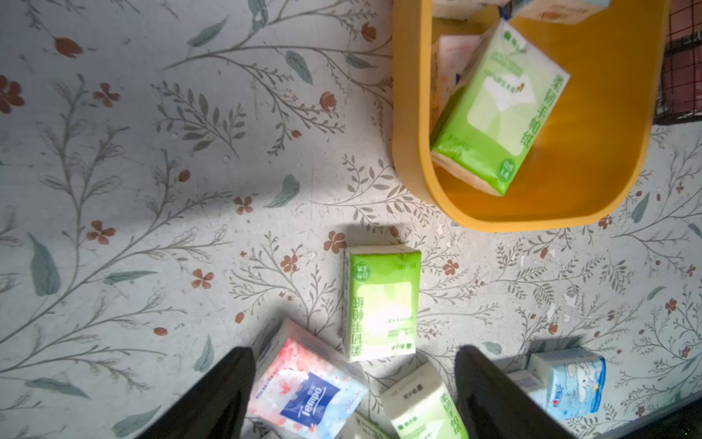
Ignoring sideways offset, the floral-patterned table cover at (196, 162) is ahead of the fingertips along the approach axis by 0.09 meters.
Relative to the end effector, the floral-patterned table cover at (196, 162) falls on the left.
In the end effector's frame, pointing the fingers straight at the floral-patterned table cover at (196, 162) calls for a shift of 0.10 meters to the left and 0.05 meters up.
